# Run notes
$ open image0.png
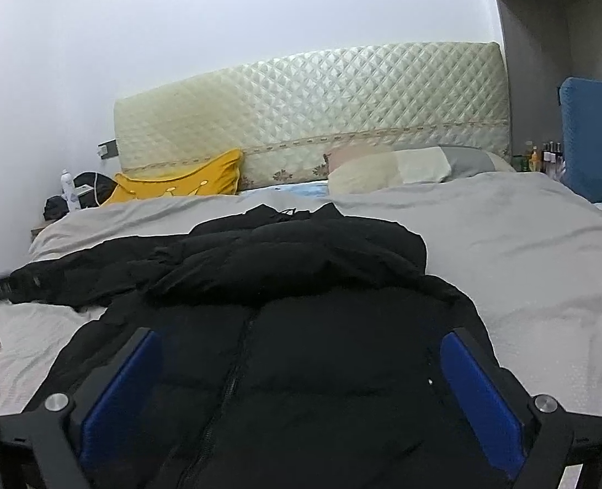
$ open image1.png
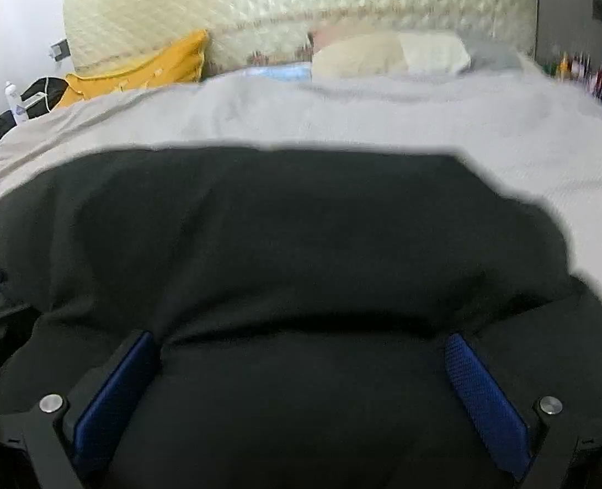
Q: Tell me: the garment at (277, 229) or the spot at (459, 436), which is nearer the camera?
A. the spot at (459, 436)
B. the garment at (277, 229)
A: A. the spot at (459, 436)
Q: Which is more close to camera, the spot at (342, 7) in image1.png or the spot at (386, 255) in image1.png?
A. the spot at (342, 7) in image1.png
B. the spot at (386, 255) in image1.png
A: B. the spot at (386, 255) in image1.png
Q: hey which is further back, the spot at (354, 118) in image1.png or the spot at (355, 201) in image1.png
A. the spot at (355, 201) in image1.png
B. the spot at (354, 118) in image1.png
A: B. the spot at (354, 118) in image1.png
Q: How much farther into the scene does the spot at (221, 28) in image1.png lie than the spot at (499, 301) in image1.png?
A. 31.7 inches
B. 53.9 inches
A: A. 31.7 inches
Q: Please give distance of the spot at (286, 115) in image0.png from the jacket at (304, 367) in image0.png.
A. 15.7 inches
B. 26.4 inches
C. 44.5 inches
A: C. 44.5 inches
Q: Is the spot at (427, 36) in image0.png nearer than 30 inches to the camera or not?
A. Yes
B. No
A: B. No
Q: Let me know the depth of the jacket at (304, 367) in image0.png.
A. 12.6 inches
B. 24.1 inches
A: A. 12.6 inches
